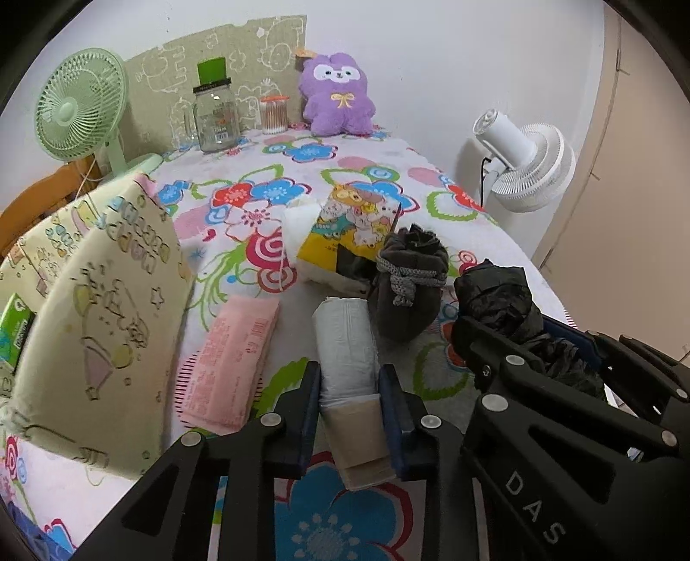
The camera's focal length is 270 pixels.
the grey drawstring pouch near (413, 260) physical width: 3.4 cm
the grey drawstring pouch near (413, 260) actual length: 6.3 cm
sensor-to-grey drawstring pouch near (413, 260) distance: 12.8 cm
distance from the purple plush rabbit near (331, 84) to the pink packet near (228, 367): 49.4 cm
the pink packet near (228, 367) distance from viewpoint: 13.3 cm
